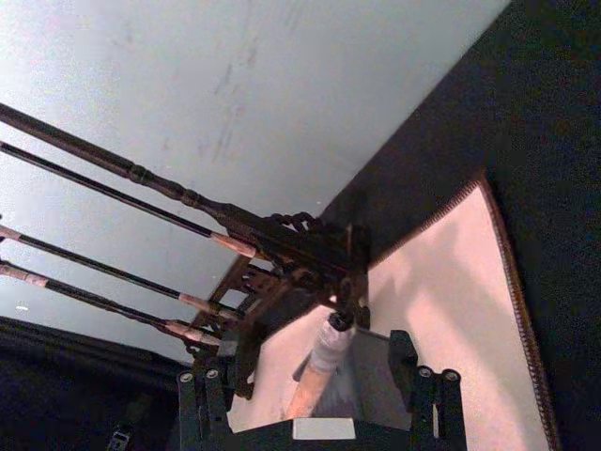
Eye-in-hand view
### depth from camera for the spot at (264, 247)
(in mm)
Approx. 289 mm.

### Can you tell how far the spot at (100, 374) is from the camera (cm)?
Approx. 101.6 cm.

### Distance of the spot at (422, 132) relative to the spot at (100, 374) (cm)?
Approx. 107.0 cm.

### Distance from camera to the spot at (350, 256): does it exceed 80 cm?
No.

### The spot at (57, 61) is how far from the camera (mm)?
Approx. 387 mm.

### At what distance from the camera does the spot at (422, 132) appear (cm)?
Approx. 33.6 cm.

